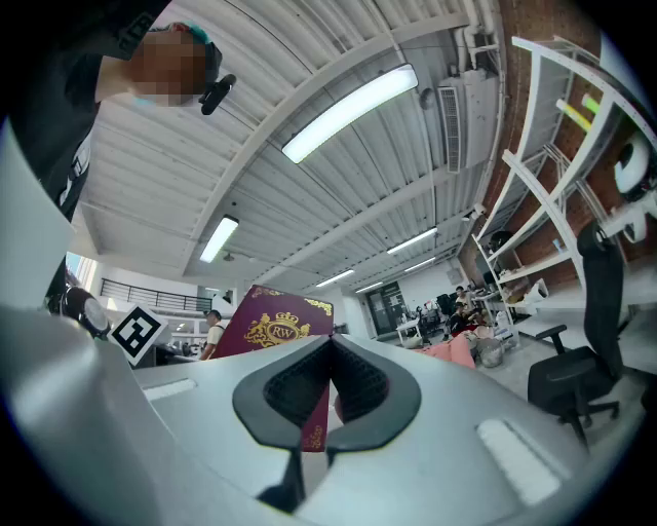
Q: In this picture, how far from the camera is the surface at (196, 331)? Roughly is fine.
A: Roughly 2.76 metres
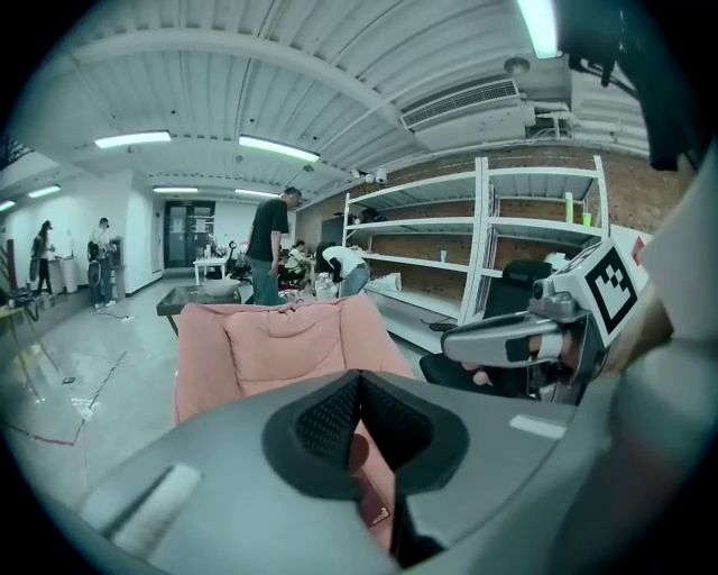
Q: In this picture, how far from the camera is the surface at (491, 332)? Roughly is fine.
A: Roughly 0.12 metres
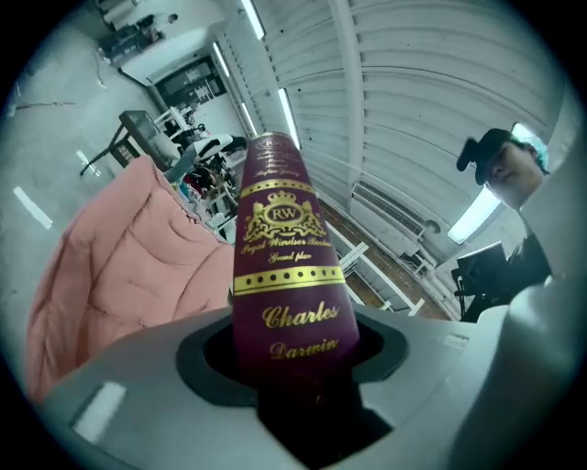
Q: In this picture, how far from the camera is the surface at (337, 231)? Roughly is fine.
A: Roughly 1.97 metres
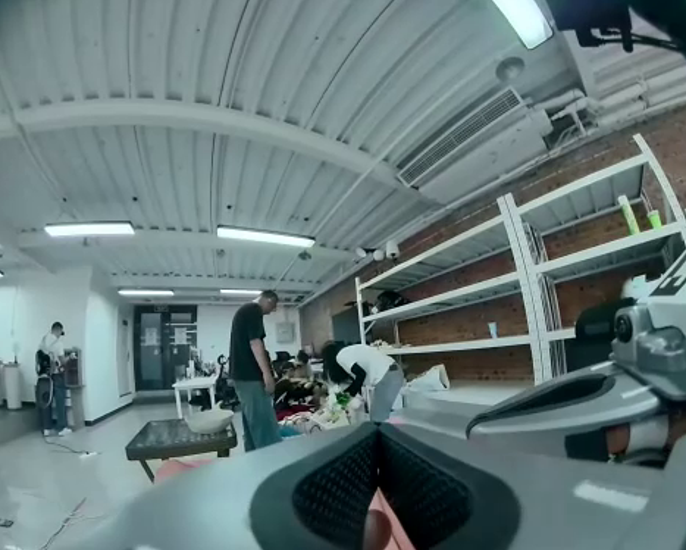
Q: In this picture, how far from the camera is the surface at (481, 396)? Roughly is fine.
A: Roughly 1.35 metres
